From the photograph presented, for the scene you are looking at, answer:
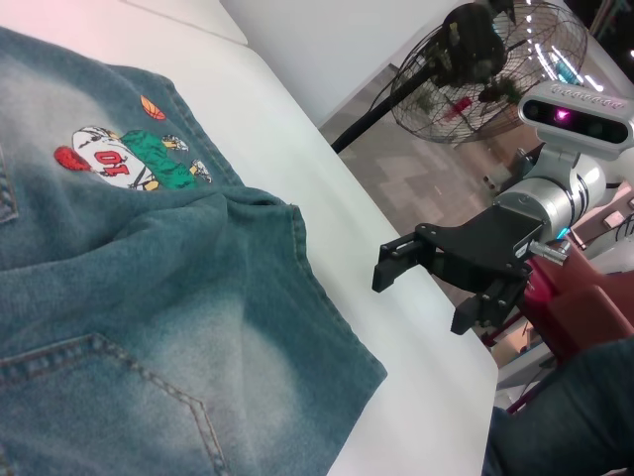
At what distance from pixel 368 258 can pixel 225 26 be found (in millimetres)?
393

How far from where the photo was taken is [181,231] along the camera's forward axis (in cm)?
32.6

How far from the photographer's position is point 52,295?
0.821 feet

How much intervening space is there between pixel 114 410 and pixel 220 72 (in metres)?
0.51

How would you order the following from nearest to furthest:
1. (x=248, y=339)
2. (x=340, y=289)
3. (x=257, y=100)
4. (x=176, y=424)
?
(x=176, y=424) < (x=248, y=339) < (x=340, y=289) < (x=257, y=100)

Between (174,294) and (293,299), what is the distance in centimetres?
15.4

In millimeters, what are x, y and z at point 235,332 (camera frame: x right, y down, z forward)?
(-43, 53, 349)

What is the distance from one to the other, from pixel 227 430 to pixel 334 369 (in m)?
0.16

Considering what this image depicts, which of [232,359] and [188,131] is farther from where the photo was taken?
[188,131]

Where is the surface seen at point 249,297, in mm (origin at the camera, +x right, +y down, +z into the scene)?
(-42, 40, 421)

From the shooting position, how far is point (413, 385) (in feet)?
1.85

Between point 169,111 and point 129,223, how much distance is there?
20.2 centimetres

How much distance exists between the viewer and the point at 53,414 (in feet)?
0.80

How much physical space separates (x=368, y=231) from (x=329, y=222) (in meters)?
0.10

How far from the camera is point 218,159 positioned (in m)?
0.52

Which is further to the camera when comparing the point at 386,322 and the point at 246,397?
the point at 386,322

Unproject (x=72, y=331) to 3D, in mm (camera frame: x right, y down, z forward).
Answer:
(-107, 41, 274)

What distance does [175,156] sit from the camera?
0.45 m

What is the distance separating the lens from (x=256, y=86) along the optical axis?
771 millimetres

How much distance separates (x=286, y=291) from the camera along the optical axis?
46.8cm

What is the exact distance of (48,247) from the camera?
293mm

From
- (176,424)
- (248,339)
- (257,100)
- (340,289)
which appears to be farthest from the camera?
(257,100)

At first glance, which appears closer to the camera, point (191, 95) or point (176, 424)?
point (176, 424)
